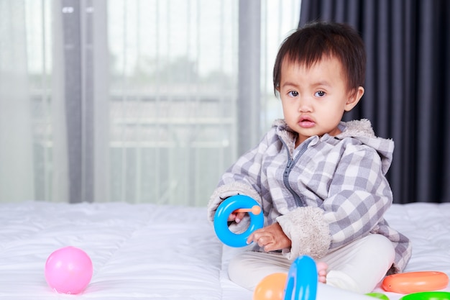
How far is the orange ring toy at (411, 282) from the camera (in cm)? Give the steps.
Edges: (381, 286), (448, 278)
Real size: about 13.0 cm
Size in pixels = sqrt((448 - 381)^2 + (286 - 278)^2) = 67 px
Focal length: about 530 px
Distance from the camera = focal length * real size / size in pixels = 530 * 13.0 / 67 = 102.8 cm
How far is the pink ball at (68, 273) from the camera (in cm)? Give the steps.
Edges: (44, 270), (92, 270)
Real size: about 8.9 cm
Size in pixels = 92 - 44 = 48 px
Distance from the camera = focal length * real size / size in pixels = 530 * 8.9 / 48 = 98.3 cm
